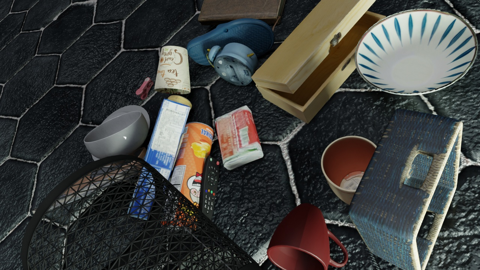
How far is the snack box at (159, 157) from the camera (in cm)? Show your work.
Edges: (179, 96), (141, 218)
Actual size across the line of sight ≈ 24.6 cm
Apparent size = √((179 − 141)² + (218 − 96)²) = 128 px
Focal length ≈ 340 px
Distance = focal length × actual size ÷ apparent size = 340 × 24.6 ÷ 128 = 65.3 cm
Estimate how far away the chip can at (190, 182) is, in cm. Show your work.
Edges: (197, 122), (177, 229)
Actual size across the line of sight ≈ 20.8 cm
Apparent size = √((197 − 177)² + (229 − 122)²) = 109 px
Distance = focal length × actual size ÷ apparent size = 340 × 20.8 ÷ 109 = 64.9 cm
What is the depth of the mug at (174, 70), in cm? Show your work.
Edges: (172, 45), (172, 94)
Actual size across the line of sight ≈ 11.4 cm
Apparent size = 94 − 45 = 49 px
Distance = focal length × actual size ÷ apparent size = 340 × 11.4 ÷ 49 = 79.1 cm
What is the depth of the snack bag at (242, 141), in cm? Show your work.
Edges: (229, 112), (244, 164)
Actual size across the line of sight ≈ 10.6 cm
Apparent size = √((244 − 229)² + (164 − 112)²) = 54 px
Distance = focal length × actual size ÷ apparent size = 340 × 10.6 ÷ 54 = 66.7 cm
